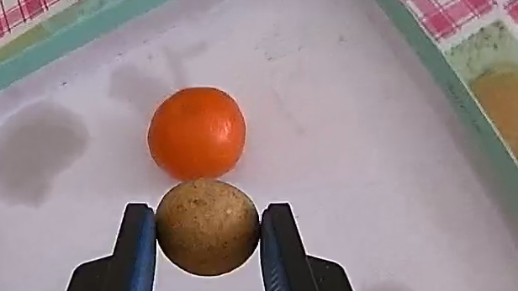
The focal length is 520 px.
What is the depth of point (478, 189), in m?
0.191
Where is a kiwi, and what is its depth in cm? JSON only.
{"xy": [206, 220], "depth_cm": 11.7}
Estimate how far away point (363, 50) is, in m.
0.228
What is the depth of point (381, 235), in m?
0.192
